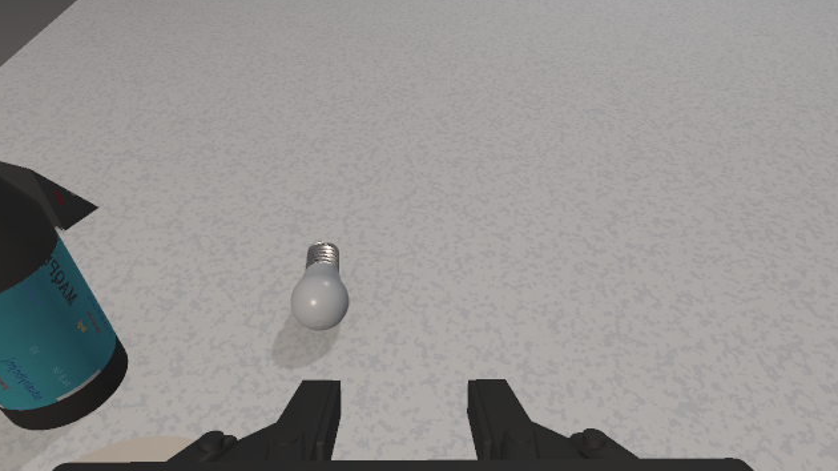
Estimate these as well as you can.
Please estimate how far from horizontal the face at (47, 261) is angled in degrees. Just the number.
89
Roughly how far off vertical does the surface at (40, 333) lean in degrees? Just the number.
0
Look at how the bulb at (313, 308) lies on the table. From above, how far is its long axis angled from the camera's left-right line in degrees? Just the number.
84
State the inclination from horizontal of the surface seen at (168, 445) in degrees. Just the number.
0
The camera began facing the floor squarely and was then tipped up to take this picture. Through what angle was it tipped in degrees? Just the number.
50
